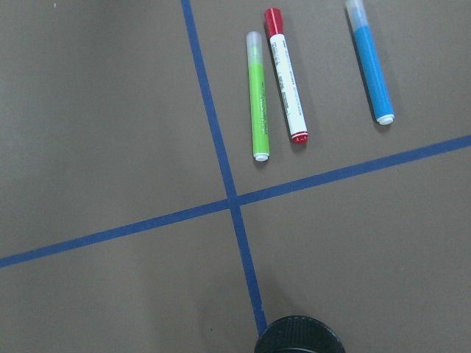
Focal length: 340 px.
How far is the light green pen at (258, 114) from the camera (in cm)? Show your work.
Real size ≈ 13.6 cm
Endpoints: (254, 31), (261, 161)
Size in pixels = √((261 − 254)² + (161 − 31)²) = 130 px
Distance from the camera = focal length × real size / size in pixels = 340 × 13.6 / 130 = 35.6 cm
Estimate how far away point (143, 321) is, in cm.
34.2
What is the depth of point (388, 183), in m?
0.32
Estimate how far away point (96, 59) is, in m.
0.40
